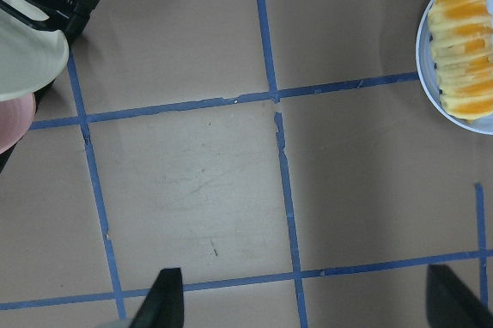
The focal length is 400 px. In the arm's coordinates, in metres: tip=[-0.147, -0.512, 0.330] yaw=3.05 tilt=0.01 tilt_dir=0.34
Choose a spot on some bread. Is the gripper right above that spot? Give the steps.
Bread: at (459, 17)
Going straight down, the gripper lands at: (285, 146)
Gap right in the image: about 0.187 m
Gap up in the image: about 0.143 m
Image right, in the arm's axes = (cos(yaw), sin(yaw)) = (cos(3.05), sin(3.05)) = (-0.996, 0.091)
Image up, in the arm's axes = (-sin(yaw), cos(yaw)) = (-0.091, -0.996)
Move = gap right * image right + gap up * image up = 0.187 * (-0.996, 0.091) + 0.143 * (-0.091, -0.996) = (-0.199, -0.125) m
Target = tip + move = (-0.147, -0.512) + (-0.199, -0.125) = (-0.346, -0.637) m
Length of the move = sqrt((-0.199)^2 + (-0.125)^2) = 0.235 m
Lined up (within 0.02 m)? 0.235 >= 0.02, so no
